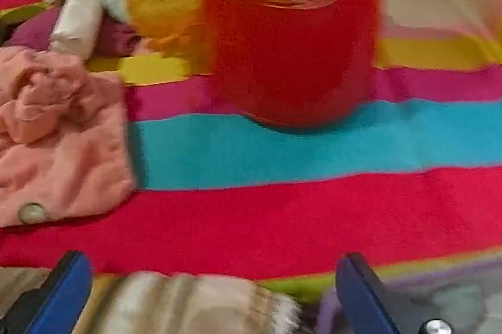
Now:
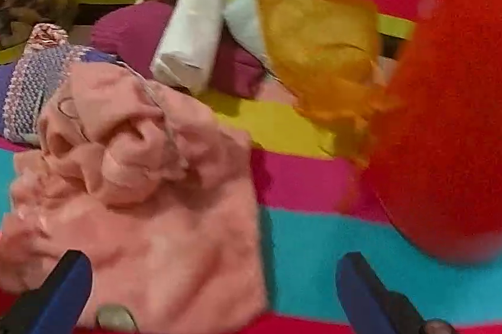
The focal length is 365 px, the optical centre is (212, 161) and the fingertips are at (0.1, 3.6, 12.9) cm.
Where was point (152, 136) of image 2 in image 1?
[40, 81]
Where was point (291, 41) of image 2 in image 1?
[145, 3]
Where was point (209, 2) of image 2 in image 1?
out of view
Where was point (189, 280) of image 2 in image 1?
[76, 173]
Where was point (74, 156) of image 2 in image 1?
out of view
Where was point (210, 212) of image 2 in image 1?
[91, 130]
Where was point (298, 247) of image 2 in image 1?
[162, 143]
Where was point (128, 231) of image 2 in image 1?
[40, 156]
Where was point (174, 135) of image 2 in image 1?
[57, 79]
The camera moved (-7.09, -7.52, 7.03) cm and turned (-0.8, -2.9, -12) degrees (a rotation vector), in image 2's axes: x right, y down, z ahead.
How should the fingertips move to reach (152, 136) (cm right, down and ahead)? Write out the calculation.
Same point in image 1: (40, 81)
Lens distortion: too large to triangulate
Estimated depth ≈ 18.2 cm
Right of the camera = (x - centre x) * depth / focal length = (152 - 212) * 18.2 / 365 = -3.0 cm
Down from the camera = (y - centre y) * depth / focal length = (136 - 161) * 18.2 / 365 = -1.2 cm
Offset = (right, down, depth) - fingertips = (-3.0, -1.2, 18.2) - (0.1, 3.6, 12.9) = (-3.1, -4.8, 5.3) cm
Would closing now pinch that exact spot? no
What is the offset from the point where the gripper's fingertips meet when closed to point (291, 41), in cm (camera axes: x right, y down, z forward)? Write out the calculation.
Same point in image 1: (145, 3)
Lens distortion: too large to triangulate
Estimated depth ≈ 24.3 cm
Right of the camera ≈ 5.6 cm
Down from the camera ≈ -8.4 cm
Offset = (right, down, depth) - fingertips = (5.6, -8.4, 24.3) - (0.1, 3.6, 12.9) = (5.5, -12.0, 11.4) cm
Would closing now pinch that exact spot? no
